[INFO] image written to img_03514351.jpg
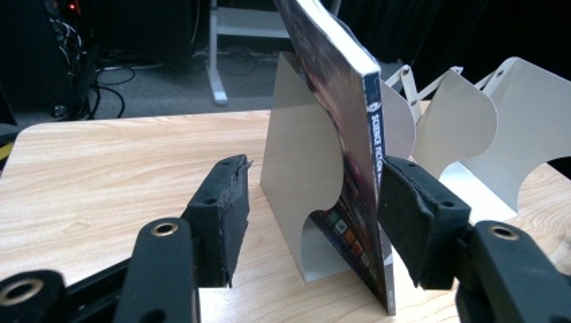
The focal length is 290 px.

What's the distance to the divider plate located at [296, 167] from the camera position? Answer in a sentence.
The divider plate located at [296, 167] has a depth from the camera of 26.4 centimeters.
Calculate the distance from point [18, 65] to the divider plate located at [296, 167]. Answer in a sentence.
A string stretched from point [18, 65] to the divider plate located at [296, 167] would measure 140.0 centimeters.
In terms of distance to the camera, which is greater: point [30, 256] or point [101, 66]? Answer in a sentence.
In terms of distance to the camera, between point [30, 256] and point [101, 66] the larger belongs to point [101, 66].
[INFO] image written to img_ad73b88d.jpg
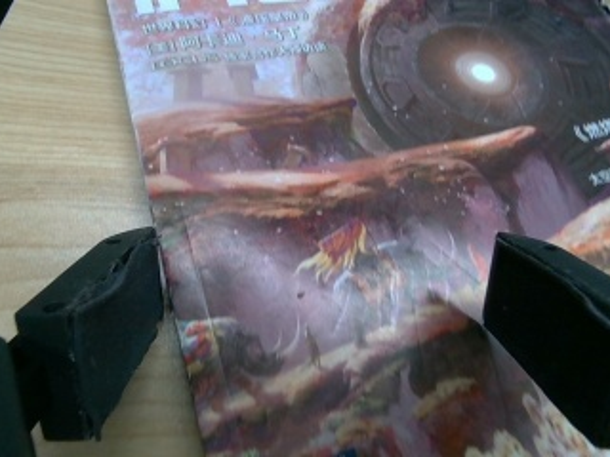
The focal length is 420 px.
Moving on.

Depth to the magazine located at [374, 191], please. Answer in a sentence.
The distance between the lens and the magazine located at [374, 191] is 11.7 centimeters.
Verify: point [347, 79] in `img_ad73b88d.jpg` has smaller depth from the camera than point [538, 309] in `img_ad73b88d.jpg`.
no
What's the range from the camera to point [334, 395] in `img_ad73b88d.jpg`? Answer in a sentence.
The depth of point [334, 395] in `img_ad73b88d.jpg` is 8.9 centimeters.
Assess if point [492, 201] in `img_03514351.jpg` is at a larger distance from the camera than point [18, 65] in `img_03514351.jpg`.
no
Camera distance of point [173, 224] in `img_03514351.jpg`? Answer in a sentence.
Point [173, 224] in `img_03514351.jpg` lies at roughly 6.9 centimeters from the camera.
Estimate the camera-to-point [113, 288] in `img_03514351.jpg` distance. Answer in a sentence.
From where the picture was taken, point [113, 288] in `img_03514351.jpg` is about 6.3 centimeters away.
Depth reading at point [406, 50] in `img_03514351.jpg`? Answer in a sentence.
Looking through the camera, point [406, 50] in `img_03514351.jpg` is about 252.5 centimeters away.
